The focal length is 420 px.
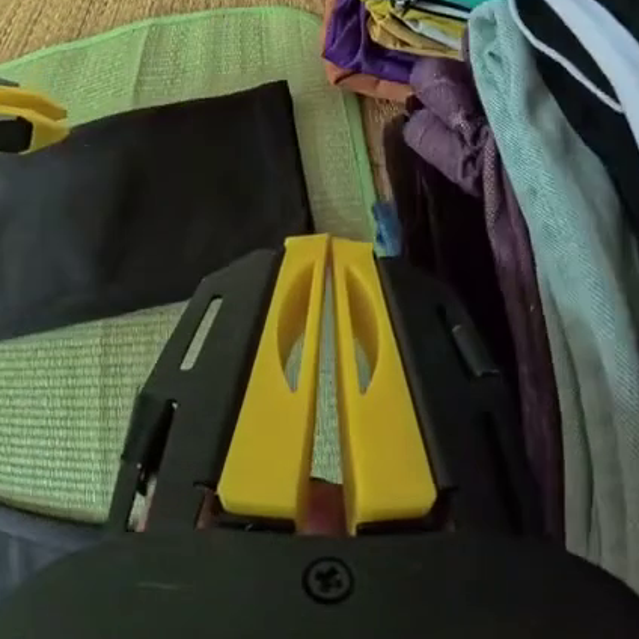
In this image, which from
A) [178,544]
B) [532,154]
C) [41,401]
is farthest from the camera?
[41,401]

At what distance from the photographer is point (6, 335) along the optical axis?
294 millimetres

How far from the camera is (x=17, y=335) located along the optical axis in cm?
29.5

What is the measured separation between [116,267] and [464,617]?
1.043ft

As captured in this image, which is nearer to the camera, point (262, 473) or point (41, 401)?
point (262, 473)

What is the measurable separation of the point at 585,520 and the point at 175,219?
0.315 meters

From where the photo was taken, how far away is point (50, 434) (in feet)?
0.904

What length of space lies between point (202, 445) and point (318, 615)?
3.4 cm

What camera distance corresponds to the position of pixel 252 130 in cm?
32.5

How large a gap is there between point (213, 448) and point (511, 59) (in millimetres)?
155

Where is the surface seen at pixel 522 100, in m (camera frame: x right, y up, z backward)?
(0.073, 0.076, -0.128)

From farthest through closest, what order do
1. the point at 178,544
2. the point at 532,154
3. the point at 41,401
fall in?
the point at 41,401, the point at 532,154, the point at 178,544

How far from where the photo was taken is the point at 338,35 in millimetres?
290

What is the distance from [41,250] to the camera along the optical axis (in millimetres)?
308

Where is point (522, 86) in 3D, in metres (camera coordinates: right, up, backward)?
(0.073, 0.082, -0.126)

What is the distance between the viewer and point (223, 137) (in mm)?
324

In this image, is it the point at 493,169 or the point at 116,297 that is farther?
the point at 116,297

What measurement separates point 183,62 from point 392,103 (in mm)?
225

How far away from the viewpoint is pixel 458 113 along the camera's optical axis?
6.64 inches

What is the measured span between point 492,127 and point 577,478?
0.474 feet

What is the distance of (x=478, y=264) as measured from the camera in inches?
7.40

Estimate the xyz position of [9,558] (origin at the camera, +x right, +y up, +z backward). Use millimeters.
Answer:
(-223, -182, -241)
